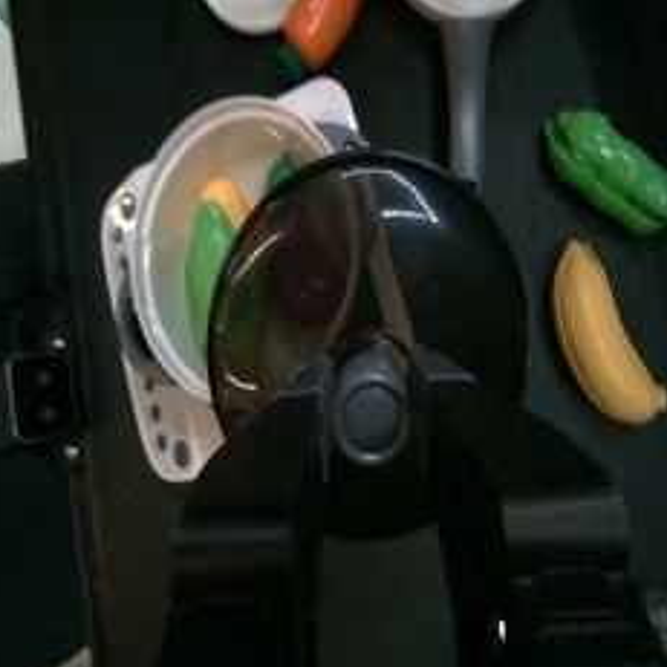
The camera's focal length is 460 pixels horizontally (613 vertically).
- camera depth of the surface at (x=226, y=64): 0.361 m
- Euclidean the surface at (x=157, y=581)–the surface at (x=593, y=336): 0.331 m
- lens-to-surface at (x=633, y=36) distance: 0.307 m
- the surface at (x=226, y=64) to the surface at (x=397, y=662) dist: 0.360 m
